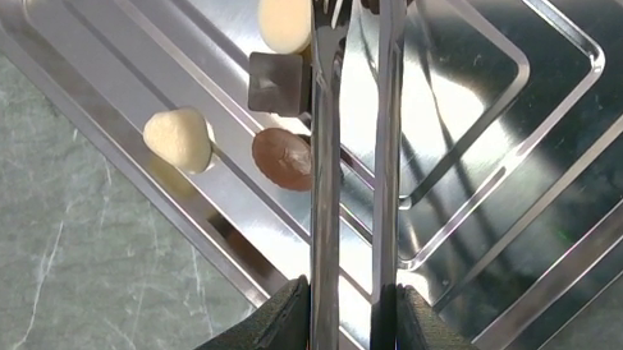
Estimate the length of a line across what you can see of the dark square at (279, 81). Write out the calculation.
Physical size ≈ 2.7 cm
Edge pixels: (278, 114), (281, 54)
Apparent size = √((281 - 278)² + (114 - 54)²) = 60 px
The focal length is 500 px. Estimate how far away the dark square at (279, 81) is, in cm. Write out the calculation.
Distance from the camera = focal length × physical size / apparent size = 500 × 2.7 / 60 = 22.5 cm
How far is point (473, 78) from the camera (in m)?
0.225
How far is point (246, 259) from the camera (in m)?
0.260
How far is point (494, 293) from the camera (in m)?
0.235
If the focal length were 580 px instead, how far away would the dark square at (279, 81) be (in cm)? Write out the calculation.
Distance from the camera = focal length × physical size / apparent size = 580 × 2.7 / 60 = 26.1 cm
